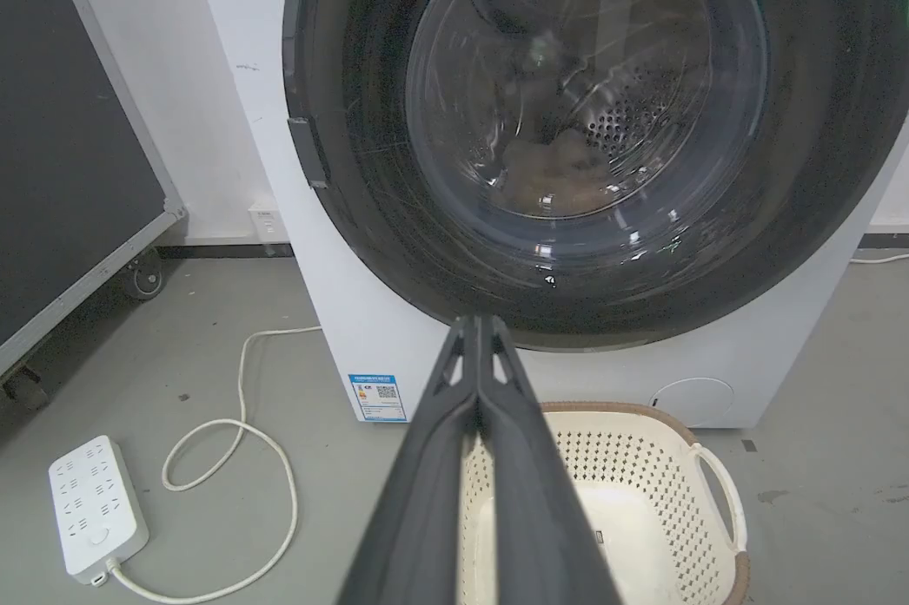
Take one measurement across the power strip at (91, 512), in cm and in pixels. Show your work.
Physical size ≈ 11.3 cm
Endpoints: (57, 524), (136, 498)
Size in pixels = √((136 - 57)² + (524 - 498)²) = 83 px
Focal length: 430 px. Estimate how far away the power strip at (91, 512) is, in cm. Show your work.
Depth = focal length · physical size / size in pixels = 430 · 11.3 / 83 = 58.5 cm
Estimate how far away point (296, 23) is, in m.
0.318
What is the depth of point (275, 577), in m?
0.537
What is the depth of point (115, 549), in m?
0.550
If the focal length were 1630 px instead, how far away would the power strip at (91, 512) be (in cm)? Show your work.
Depth = focal length · physical size / size in pixels = 1630 · 11.3 / 83 = 221.9 cm
